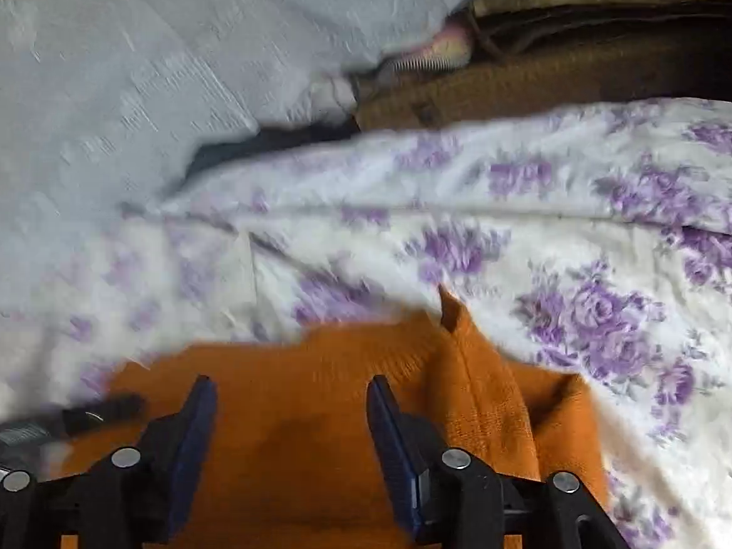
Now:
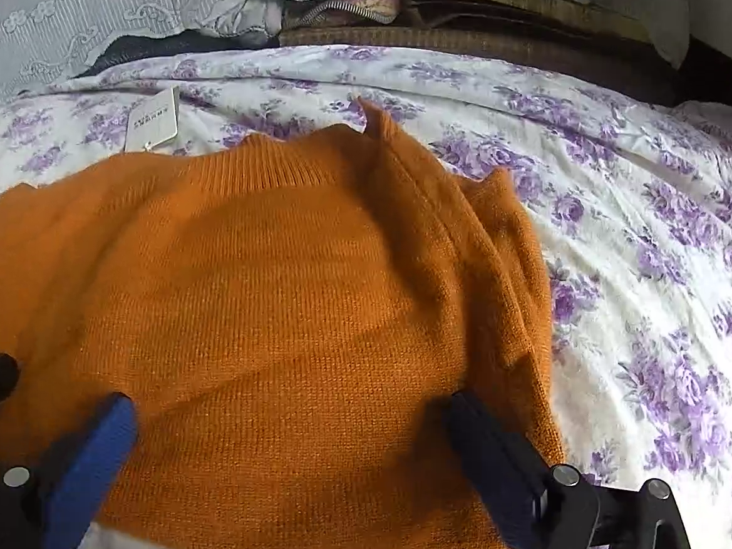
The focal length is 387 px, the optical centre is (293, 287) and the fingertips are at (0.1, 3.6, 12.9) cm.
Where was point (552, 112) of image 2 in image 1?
[666, 209]
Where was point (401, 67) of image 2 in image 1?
[478, 174]
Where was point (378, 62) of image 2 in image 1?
[452, 168]
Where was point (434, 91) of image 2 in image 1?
[520, 207]
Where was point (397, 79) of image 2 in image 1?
[474, 199]
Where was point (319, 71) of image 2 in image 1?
[388, 197]
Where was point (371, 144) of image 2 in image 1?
[441, 338]
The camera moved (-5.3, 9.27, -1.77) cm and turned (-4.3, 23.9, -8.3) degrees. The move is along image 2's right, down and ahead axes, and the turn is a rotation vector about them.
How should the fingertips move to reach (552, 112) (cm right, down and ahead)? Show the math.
In image 1: (666, 209)
Lens distortion: too large to triangulate
Estimated depth ≈ 20.2 cm
Right of the camera ≈ 17.9 cm
Down from the camera ≈ -12.1 cm
Offset = (right, down, depth) − fingertips = (17.9, -12.1, 20.2) − (0.1, 3.6, 12.9) = (17.8, -15.7, 7.3) cm
Between the fingers? no
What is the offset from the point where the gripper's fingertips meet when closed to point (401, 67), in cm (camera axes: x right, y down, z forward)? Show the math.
In image 1: (478, 174)
Lens distortion: too large to triangulate
Estimated depth ≈ 25.2 cm
Right of the camera ≈ 8.2 cm
Down from the camera ≈ -16.7 cm
Offset = (right, down, depth) − fingertips = (8.2, -16.7, 25.2) − (0.1, 3.6, 12.9) = (8.1, -20.3, 12.3) cm
Between the fingers? no
